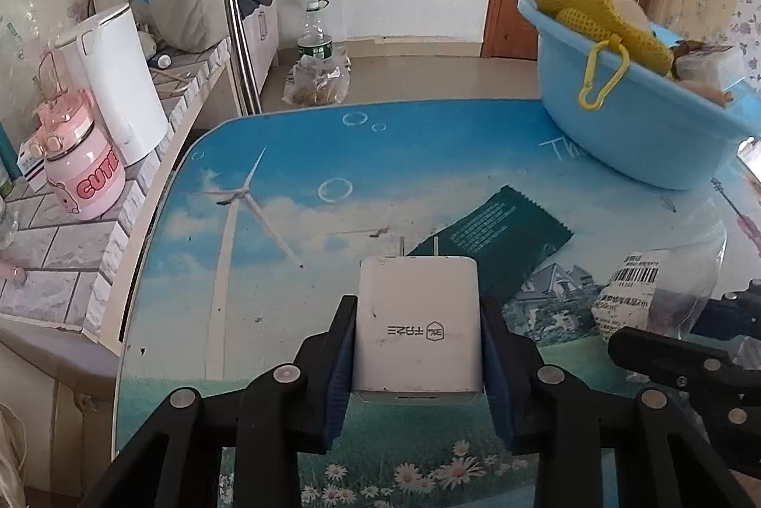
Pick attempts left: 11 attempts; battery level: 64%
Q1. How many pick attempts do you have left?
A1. I have 11 pick attempts left.

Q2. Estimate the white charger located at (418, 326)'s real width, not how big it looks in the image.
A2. 37 millimeters

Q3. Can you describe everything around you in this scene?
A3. A white plug-in charger is held between two black gripper jaws above a table printed with a blue sky, a wind turbine and daisies. A dark green packet and a clear plastic bag with a barcode label lie on the table, and a light blue basin full of items sits at the upper right. On the left, a pink bottle and a white jug-like container stand on a tiled ledge.

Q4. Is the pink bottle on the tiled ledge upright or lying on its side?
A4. Upright

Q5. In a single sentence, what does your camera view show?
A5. A black gripper holds a white charger over a table decorated with a landscape picture, with a blue basin and household items around it.

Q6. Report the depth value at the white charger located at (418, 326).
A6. 102 millimeters

